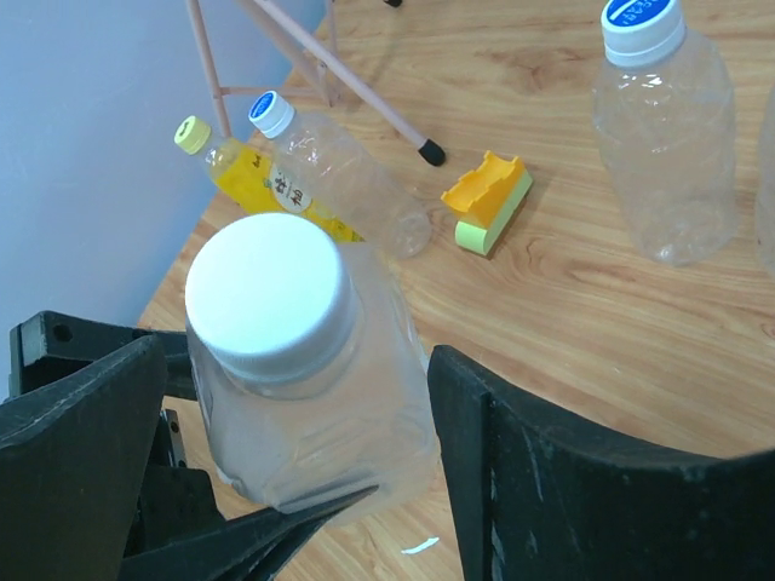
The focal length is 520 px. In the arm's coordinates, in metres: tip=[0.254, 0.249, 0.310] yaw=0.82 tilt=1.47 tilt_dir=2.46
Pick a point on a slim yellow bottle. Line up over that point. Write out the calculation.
Slim yellow bottle: pixel (262, 188)
Spot straight below the gripper: (294, 350)
Error right in the image ≈ -0.163 m
Error up in the image ≈ 0.267 m
Image right, in the arm's axes = (cos(yaw), sin(yaw)) = (cos(0.82), sin(0.82)) = (0.682, 0.731)
Image up, in the arm's axes = (-sin(yaw), cos(yaw)) = (-0.731, 0.682)
Move = error right · image right + error up · image up = -0.163 · (0.682, 0.731) + 0.267 · (-0.731, 0.682) = (-0.306, 0.063) m
New position = tip + move = (0.254, 0.249) + (-0.306, 0.063) = (-0.052, 0.312) m
Distance to move = √((-0.306)² + 0.063²) = 0.312 m
Lined up to begin with (within 0.02 m)? 0.312 ≥ 0.02, so no
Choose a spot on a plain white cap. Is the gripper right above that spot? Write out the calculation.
Plain white cap: pixel (265, 291)
Spot straight below the gripper: (294, 350)
Error right in the image ≈ 0.017 m (as if seen from straight overhead; perspective puts the point's pixel left of the landing spot)
Error up in the image ≈ -0.002 m
Image right, in the arm's axes = (cos(yaw), sin(yaw)) = (cos(0.82), sin(0.82)) = (0.682, 0.731)
Image up, in the arm's axes = (-sin(yaw), cos(yaw)) = (-0.731, 0.682)
Move = error right · image right + error up · image up = 0.017 · (0.682, 0.731) + (-0.002) · (-0.731, 0.682) = (0.013, 0.011) m
New position = tip + move = (0.254, 0.249) + (0.013, 0.011) = (0.267, 0.260) m
Distance to move = √(0.013² + 0.011²) = 0.017 m
Lined up (within 0.02 m)? 0.017 < 0.02, so yes
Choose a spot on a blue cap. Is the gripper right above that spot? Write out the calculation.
Blue cap: pixel (269, 111)
Spot straight below the gripper: (294, 350)
Error right in the image ≈ -0.098 m
Error up in the image ≈ 0.260 m
Image right, in the arm's axes = (cos(yaw), sin(yaw)) = (cos(0.82), sin(0.82)) = (0.682, 0.731)
Image up, in the arm's axes = (-sin(yaw), cos(yaw)) = (-0.731, 0.682)
Move = error right · image right + error up · image up = -0.098 · (0.682, 0.731) + 0.260 · (-0.731, 0.682) = (-0.257, 0.106) m
New position = tip + move = (0.254, 0.249) + (-0.257, 0.106) = (-0.003, 0.355) m
Distance to move = √((-0.257)² + 0.106²) = 0.278 m
Lined up (within 0.02 m)? 0.278 ≥ 0.02, so no
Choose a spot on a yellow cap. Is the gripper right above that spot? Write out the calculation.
Yellow cap: pixel (193, 133)
Spot straight below the gripper: (294, 350)
Error right in the image ≈ -0.177 m
Error up in the image ≈ 0.282 m
Image right, in the arm's axes = (cos(yaw), sin(yaw)) = (cos(0.82), sin(0.82)) = (0.682, 0.731)
Image up, in the arm's axes = (-sin(yaw), cos(yaw)) = (-0.731, 0.682)
Move = error right · image right + error up · image up = -0.177 · (0.682, 0.731) + 0.282 · (-0.731, 0.682) = (-0.327, 0.063) m
New position = tip + move = (0.254, 0.249) + (-0.327, 0.063) = (-0.073, 0.312) m
Distance to move = √((-0.327)² + 0.063²) = 0.333 m
Lined up (within 0.02 m)? 0.333 ≥ 0.02, so no
